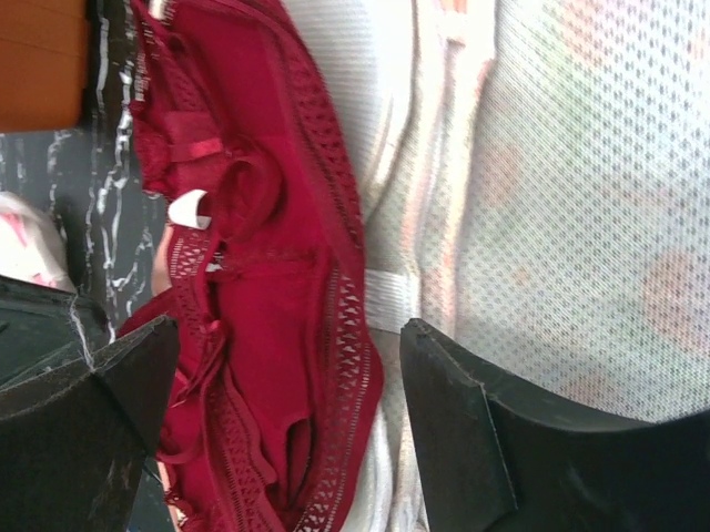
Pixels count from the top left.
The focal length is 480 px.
<question>What is the depth value of the point at (322,361)? Use a full sentence.</question>
<answer>The estimated depth of the point at (322,361) from the camera is 18.0 cm.</answer>
<question>Pick the nearer of the point at (618,347) and the point at (506,503). Use a full sentence.</question>
<answer>The point at (618,347) and the point at (506,503) differ in depth, and the closer of them is the point at (506,503).</answer>
<question>Between the point at (682,284) and the point at (433,425), which is further from where the shot was taken? Use a full sentence.</question>
<answer>Of the point at (433,425) and the point at (682,284), the camera is farther from the point at (682,284).</answer>
<question>Along the viewing direction, how far away is the point at (492,160)? Use a full sentence.</question>
<answer>The point at (492,160) appears at a camera distance of 16.7 cm.</answer>
